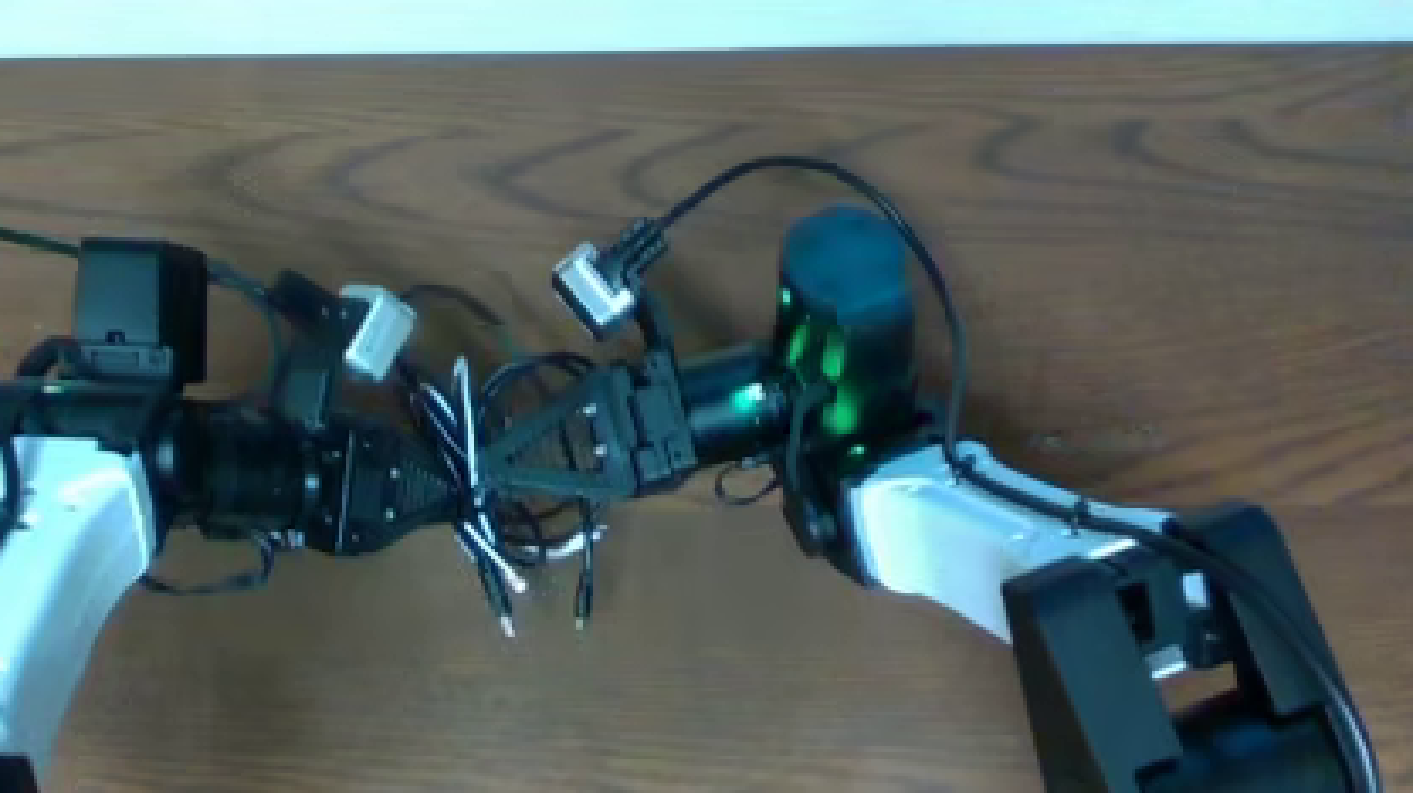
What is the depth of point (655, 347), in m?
0.739
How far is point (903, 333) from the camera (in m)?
0.691
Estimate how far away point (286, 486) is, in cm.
73.3
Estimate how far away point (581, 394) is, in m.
0.769
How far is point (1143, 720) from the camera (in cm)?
51.9
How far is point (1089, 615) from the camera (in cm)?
52.4
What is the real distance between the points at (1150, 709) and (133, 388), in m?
0.406
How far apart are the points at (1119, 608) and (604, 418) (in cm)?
31.1
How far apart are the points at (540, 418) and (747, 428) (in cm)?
10.3
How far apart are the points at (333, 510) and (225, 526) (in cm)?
5.2
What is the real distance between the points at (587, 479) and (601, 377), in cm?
5.0
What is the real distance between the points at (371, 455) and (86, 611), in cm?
19.8
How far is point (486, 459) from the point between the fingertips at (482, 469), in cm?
0.6
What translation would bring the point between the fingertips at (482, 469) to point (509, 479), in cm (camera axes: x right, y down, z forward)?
1.4, 0.6, -0.6
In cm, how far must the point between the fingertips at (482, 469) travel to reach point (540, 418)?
3.9
